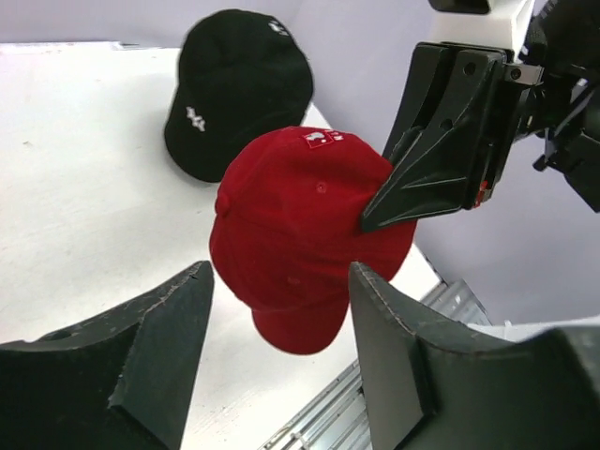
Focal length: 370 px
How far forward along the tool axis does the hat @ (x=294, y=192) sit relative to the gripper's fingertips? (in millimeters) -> It's 86 millimeters.
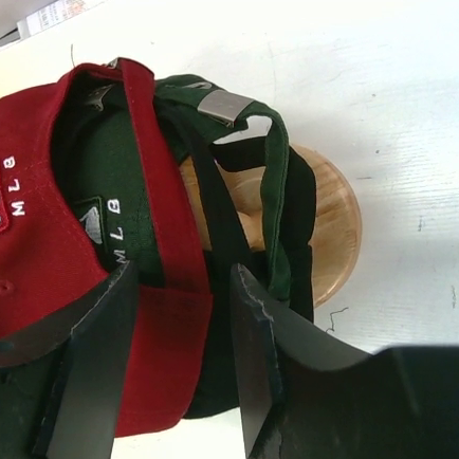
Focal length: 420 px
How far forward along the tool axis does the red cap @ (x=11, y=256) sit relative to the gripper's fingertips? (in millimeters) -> It's 16 millimeters.
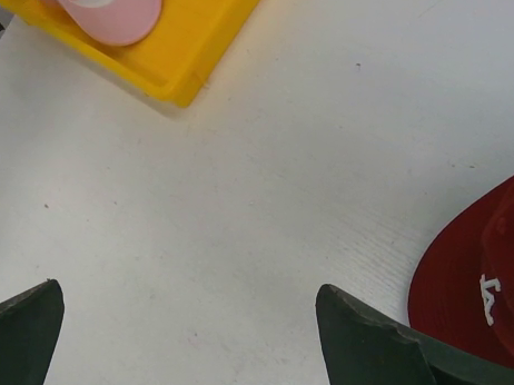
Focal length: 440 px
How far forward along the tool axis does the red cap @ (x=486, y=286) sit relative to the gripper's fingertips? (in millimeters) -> It's 65 millimeters.
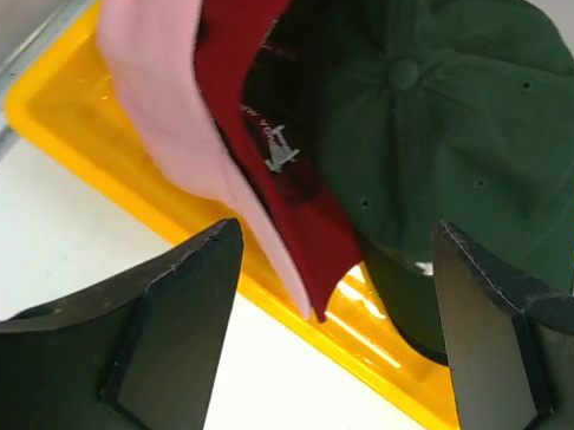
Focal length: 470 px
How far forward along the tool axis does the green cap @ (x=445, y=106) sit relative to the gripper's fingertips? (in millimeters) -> It's 99 millimeters.
